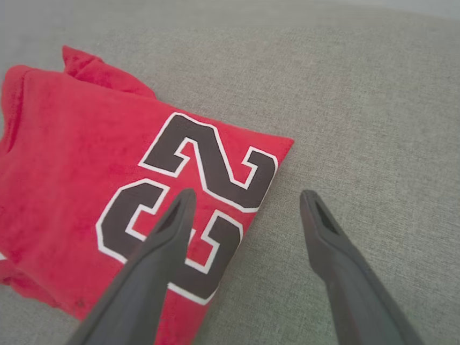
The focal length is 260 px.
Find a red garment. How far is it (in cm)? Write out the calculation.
Pixel: (101, 152)
Edge pixels: (63, 310), (153, 95)
Apparent span = √((153 - 63)² + (310 - 95)²) = 233 px
Physical span ≈ 14.0 cm
Depth = focal length · physical span / apparent span = 260 · 14.0 / 233 = 15.6 cm
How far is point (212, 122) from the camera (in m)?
0.17
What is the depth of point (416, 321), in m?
0.14
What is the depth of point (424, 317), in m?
0.14
